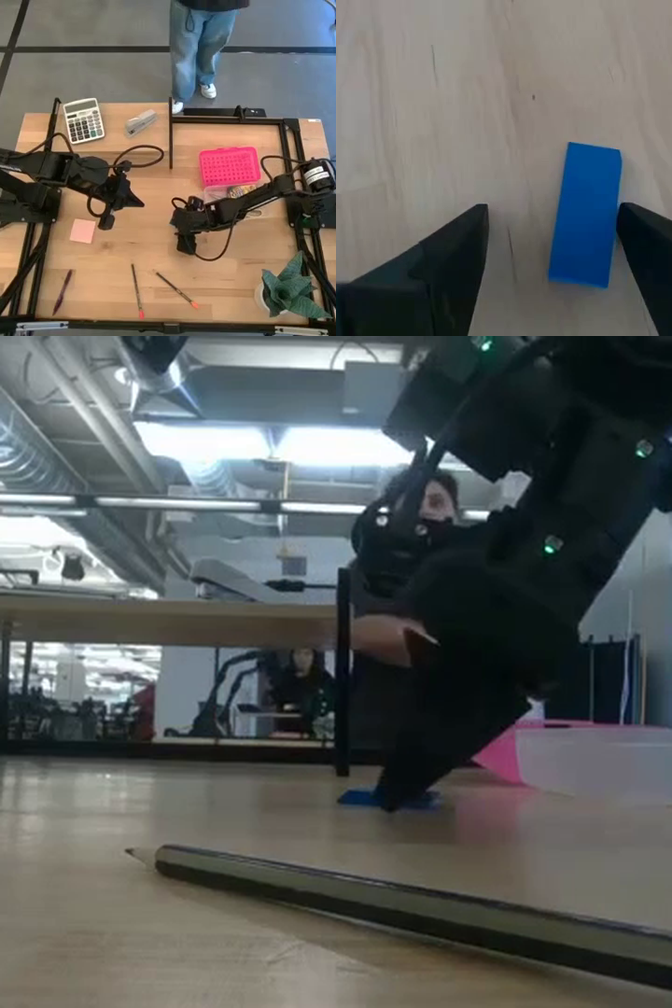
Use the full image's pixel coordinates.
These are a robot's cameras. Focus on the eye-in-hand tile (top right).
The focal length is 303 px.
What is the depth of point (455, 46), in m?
0.12
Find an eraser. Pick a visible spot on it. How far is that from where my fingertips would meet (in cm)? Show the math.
Where the fingertips would meet: pixel (560, 220), depth ≈ 10.9 cm
Eraser: pixel (585, 214), depth ≈ 10.3 cm
Ahead = object depth - fingertip depth = 10.3 - 10.9 = -0.6 cm
Right of the fingertips ≈ 0.8 cm
Down from the fingertips ≈ -0.3 cm
Straight-line distance = √(ahead² + right² + down²) = √((-0.6)² + 0.8² + (-0.3)²) = 1.0 cm
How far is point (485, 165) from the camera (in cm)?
11.2
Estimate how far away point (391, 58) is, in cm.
12.3
